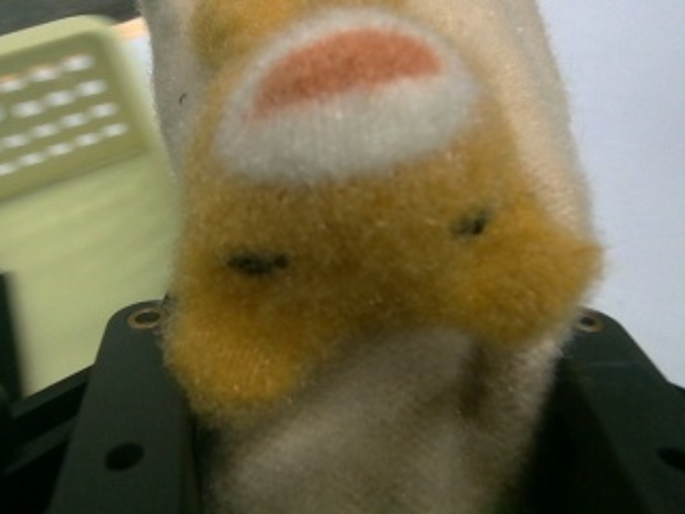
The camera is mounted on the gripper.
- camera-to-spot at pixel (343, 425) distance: 61 millimeters
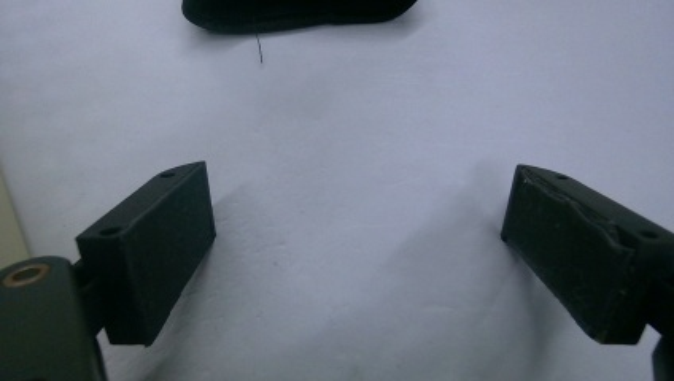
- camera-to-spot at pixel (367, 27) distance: 135 millimeters
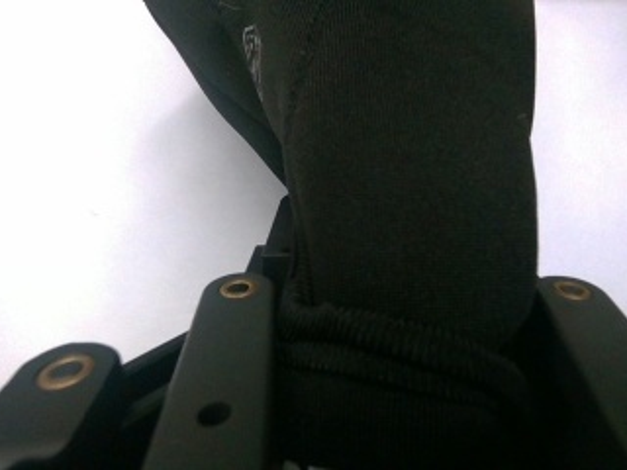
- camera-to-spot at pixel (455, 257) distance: 69 millimeters
